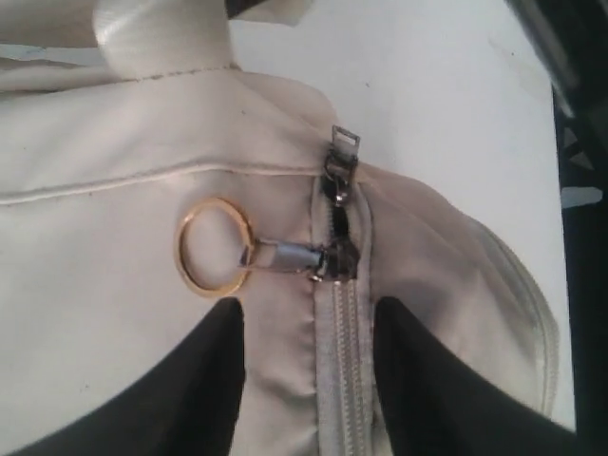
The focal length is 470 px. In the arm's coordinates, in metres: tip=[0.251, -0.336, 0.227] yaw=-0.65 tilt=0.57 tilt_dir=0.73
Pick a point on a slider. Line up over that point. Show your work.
Slider: at (337, 261)
Going straight down, the gripper lands at: (301, 328)
Error right in the picture ~ 0.010 m
Error up in the picture ~ 0.019 m
Picture right, in the arm's axes = (cos(yaw), sin(yaw)) = (cos(-0.65), sin(-0.65)) = (0.796, -0.605)
Picture up, in the arm's axes = (-sin(yaw), cos(yaw)) = (0.605, 0.796)
Move = error right * picture right + error up * picture up = 0.010 * (0.796, -0.605) + 0.019 * (0.605, 0.796) = (0.019, 0.009) m
New position = tip + move = (0.251, -0.336) + (0.019, 0.009) = (0.270, -0.327) m
Length of the move = sqrt(0.019**2 + 0.009**2) = 0.021 m
Lined up to begin with (within 0.02 m)? 0.021 >= 0.02, so no
